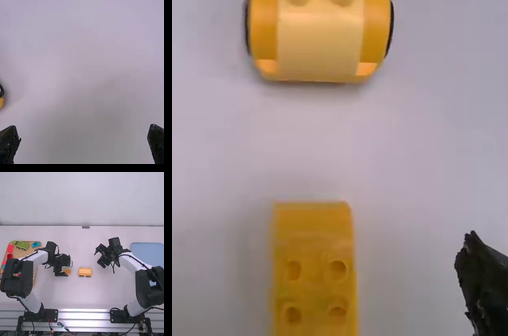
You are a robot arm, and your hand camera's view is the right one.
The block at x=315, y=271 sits 2.5 cm from the gripper's fingertips.
